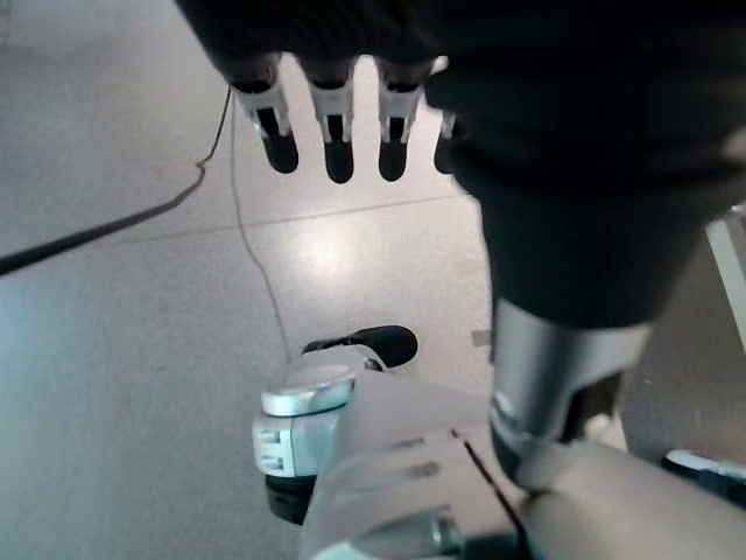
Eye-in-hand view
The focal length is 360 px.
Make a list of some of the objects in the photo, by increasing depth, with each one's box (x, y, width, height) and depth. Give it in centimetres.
- black plastic object: [262, 133, 36, 41], 17.2 cm
- black plastic object: [379, 141, 28, 41], 19.4 cm
- black plastic object: [324, 140, 30, 44], 20.5 cm
- black plastic object: [302, 326, 116, 42], 59.9 cm

